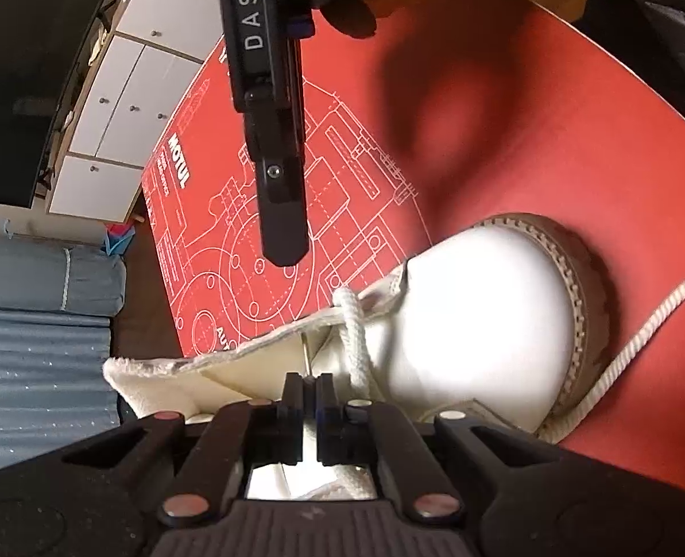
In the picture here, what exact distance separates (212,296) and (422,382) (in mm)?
258

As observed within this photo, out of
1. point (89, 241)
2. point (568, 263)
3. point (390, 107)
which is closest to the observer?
point (568, 263)

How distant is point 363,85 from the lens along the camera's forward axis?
270 millimetres

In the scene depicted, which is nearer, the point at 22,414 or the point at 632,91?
the point at 632,91

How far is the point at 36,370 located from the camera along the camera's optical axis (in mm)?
1991

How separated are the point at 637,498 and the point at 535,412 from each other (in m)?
0.089

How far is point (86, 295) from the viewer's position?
2233 mm

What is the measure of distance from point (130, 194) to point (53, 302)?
0.847 meters

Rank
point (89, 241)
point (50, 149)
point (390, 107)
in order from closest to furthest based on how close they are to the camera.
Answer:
point (390, 107)
point (50, 149)
point (89, 241)

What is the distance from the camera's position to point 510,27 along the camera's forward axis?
199 mm

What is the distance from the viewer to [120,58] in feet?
4.685

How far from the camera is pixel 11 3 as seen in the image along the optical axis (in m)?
1.029

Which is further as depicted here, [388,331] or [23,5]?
[23,5]

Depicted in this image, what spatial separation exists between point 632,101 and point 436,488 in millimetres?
191

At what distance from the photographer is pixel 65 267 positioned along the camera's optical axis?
2119mm

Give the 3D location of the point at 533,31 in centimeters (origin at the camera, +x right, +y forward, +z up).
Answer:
(10.7, 19.0, 13.3)

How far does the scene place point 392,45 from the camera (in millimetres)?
255

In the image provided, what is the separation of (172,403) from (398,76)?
8.94 inches

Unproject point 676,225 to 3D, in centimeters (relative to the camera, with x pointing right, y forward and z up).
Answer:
(14.4, 14.2, 2.2)

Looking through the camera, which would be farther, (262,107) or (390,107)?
(390,107)

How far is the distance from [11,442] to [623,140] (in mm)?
2587

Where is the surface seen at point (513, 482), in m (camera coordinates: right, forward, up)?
(0.030, 0.064, -0.035)

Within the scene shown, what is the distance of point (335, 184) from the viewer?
280 mm
